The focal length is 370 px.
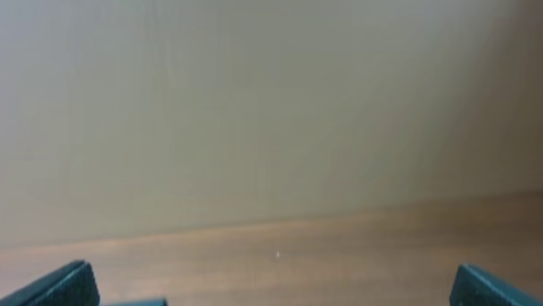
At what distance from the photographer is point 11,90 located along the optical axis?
0.636 metres

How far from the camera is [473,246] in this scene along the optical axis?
52.7 centimetres

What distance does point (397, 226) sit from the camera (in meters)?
0.608

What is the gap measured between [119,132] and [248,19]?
0.299 m

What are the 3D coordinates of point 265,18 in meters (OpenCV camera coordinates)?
(-0.009, -0.211, 0.573)

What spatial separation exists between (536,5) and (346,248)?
1.539 feet

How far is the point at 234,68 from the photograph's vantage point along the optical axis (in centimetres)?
60.3

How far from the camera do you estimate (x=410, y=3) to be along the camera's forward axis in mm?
553

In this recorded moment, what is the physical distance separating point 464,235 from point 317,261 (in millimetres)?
226

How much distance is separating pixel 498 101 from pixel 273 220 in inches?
17.06

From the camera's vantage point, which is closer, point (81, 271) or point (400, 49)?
point (81, 271)

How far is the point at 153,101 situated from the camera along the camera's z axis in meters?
0.628

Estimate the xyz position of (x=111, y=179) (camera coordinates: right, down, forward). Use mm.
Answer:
(-295, 49, 683)

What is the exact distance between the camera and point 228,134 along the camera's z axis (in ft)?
2.100

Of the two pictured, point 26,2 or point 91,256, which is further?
point 91,256

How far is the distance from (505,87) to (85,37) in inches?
27.10

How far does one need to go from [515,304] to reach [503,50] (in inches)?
24.32

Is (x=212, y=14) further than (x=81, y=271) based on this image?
Yes

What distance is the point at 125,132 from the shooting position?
0.650 m

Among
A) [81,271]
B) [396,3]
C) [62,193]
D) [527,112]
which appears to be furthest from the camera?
[62,193]

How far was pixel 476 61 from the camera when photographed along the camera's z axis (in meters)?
0.575

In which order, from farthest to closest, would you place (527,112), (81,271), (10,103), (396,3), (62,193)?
(62,193) > (10,103) > (527,112) > (396,3) > (81,271)

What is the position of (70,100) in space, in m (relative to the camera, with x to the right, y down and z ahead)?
(-0.347, -0.092, 0.636)
